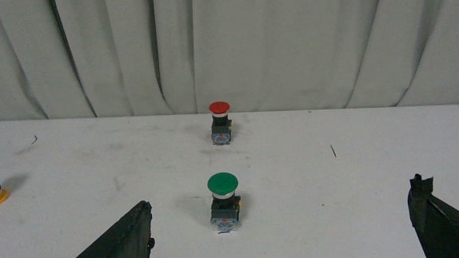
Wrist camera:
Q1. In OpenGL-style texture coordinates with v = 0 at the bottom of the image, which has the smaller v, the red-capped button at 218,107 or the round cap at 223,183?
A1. the round cap

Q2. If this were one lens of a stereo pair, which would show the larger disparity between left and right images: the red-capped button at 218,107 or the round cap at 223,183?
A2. the round cap

